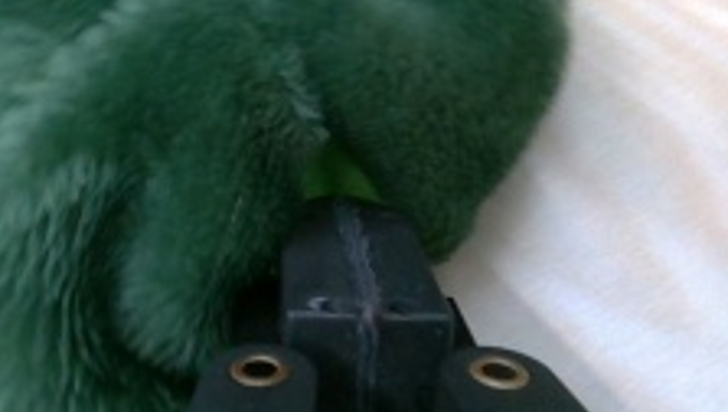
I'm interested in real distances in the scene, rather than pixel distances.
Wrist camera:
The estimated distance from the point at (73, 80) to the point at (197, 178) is three centimetres.
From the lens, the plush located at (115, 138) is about nine centimetres away.
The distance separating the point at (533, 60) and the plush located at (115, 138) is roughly seven centimetres.
